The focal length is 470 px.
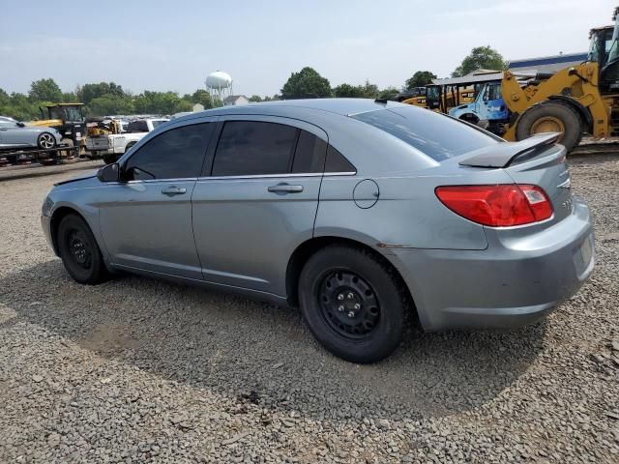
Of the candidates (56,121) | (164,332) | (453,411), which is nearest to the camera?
(453,411)

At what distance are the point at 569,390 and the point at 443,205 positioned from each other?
1.22 meters

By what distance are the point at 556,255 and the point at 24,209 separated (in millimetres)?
10305

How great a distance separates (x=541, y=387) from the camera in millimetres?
2602

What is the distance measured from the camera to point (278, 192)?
3.04 meters

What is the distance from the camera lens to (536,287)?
7.87 ft

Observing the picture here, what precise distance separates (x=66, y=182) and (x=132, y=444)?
328cm

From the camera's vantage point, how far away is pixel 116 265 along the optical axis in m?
4.33

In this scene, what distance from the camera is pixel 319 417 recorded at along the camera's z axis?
2.52 m

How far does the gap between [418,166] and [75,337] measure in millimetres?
2834

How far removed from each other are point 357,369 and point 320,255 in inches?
29.0

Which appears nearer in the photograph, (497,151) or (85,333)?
(497,151)

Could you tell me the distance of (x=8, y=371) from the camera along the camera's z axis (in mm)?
3178

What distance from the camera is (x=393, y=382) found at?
9.04 feet

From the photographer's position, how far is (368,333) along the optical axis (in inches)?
114

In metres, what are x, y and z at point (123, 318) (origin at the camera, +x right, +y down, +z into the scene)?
(-1.54, 0.72, 3.90)

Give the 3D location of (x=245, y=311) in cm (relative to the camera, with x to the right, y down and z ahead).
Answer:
(-53, 65, 386)

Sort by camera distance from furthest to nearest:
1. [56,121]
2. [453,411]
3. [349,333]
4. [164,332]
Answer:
[56,121]
[164,332]
[349,333]
[453,411]

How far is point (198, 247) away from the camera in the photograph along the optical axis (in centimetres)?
354

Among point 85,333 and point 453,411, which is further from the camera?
point 85,333

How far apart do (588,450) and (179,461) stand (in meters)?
1.90

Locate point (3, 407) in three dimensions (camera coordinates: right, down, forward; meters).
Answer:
(-1.81, 1.04, 2.79)

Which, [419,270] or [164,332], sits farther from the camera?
[164,332]
